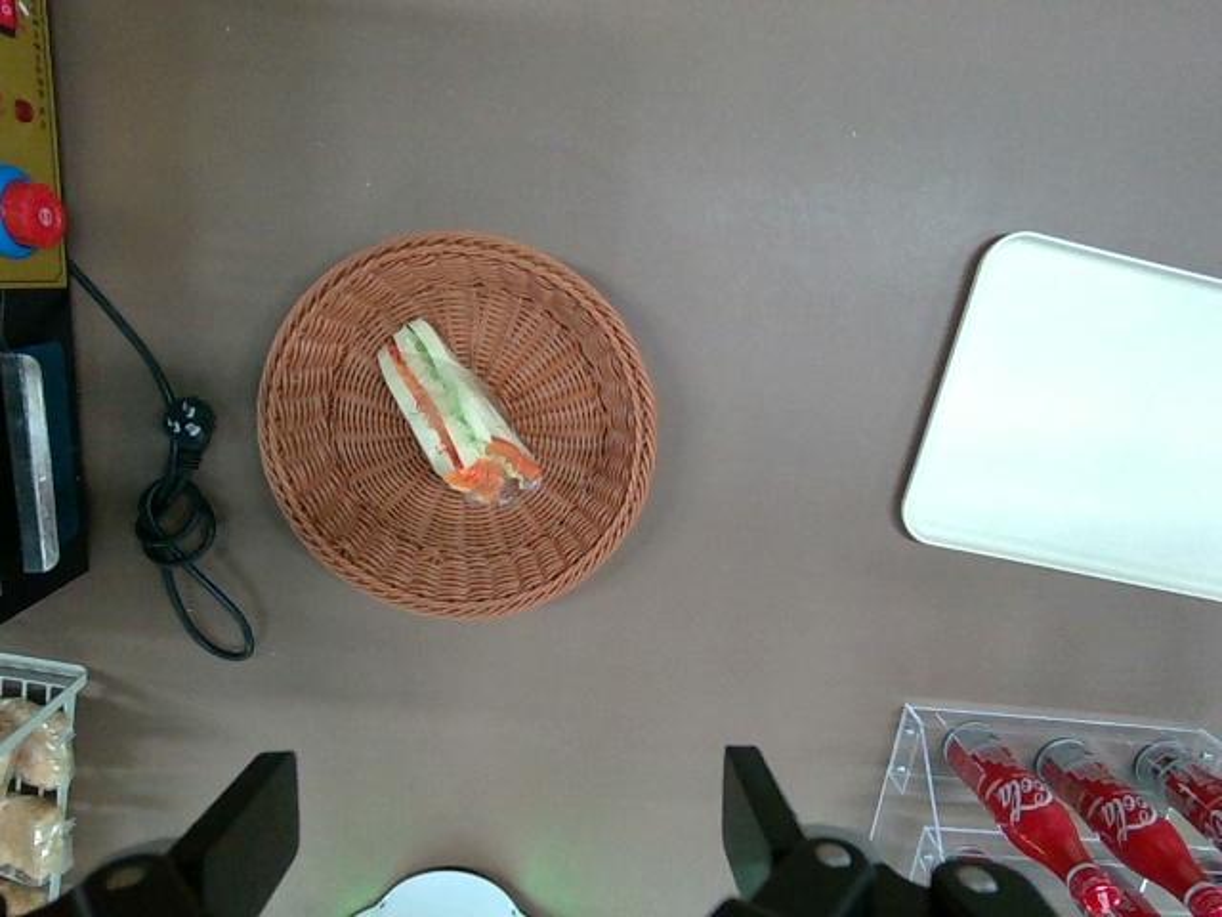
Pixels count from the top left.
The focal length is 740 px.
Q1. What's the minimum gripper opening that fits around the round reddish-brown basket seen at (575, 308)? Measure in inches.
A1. 11.7 in

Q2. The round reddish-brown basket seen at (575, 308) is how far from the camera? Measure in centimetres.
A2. 54.2 cm

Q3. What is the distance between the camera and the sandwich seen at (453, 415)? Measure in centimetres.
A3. 53.5 cm

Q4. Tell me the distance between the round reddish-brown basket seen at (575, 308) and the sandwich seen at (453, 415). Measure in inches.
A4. 4.6 in

